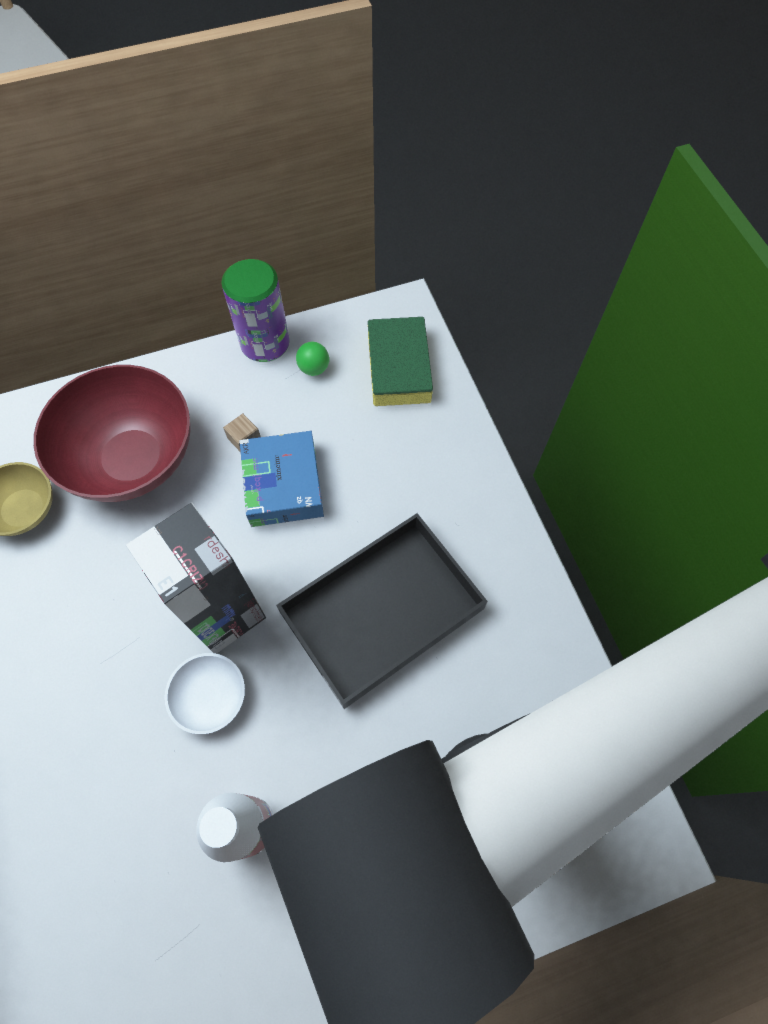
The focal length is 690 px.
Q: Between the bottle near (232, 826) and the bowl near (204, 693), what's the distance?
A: roughly 19.4 centimetres
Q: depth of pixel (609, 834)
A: roughly 68.0 centimetres
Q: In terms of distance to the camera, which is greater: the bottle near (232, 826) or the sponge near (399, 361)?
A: the sponge
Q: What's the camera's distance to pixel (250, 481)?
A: roughly 79.7 centimetres
